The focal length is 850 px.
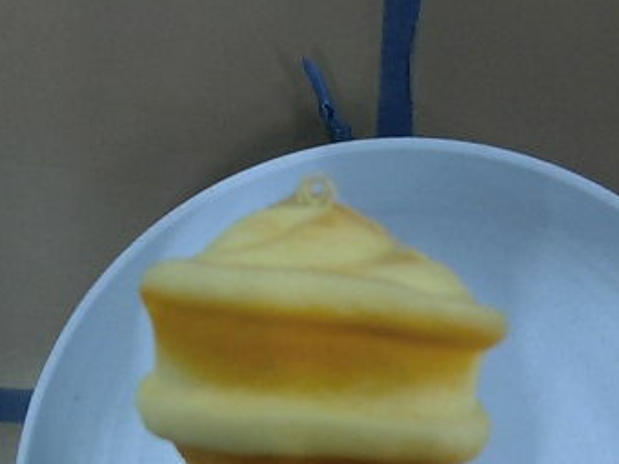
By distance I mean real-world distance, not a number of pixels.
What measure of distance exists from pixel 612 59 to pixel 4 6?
0.172 m

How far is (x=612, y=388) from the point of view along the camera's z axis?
235 mm

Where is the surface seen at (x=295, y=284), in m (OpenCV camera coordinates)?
(-0.002, 0.007, 0.107)

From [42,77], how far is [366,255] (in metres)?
0.160

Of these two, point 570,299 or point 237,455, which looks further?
point 570,299

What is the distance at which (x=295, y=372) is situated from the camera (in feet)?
0.370

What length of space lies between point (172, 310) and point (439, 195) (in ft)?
0.398

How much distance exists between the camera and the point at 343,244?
0.380ft

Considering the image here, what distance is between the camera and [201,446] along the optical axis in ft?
0.392

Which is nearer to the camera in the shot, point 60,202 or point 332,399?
point 332,399

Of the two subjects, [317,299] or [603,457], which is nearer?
[317,299]

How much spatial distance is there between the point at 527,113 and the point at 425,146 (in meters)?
0.043

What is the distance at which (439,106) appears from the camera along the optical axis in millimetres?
240

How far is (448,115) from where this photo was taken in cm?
24.0

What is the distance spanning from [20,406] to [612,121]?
0.186 m

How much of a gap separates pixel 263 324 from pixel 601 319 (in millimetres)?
146

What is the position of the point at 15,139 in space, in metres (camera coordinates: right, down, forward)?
(-0.086, -0.027, 0.242)

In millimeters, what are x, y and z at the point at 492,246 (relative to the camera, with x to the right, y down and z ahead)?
(48, 4, 229)

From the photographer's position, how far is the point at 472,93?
0.239 metres

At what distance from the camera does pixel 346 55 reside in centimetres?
24.0

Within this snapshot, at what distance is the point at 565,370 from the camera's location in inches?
9.28
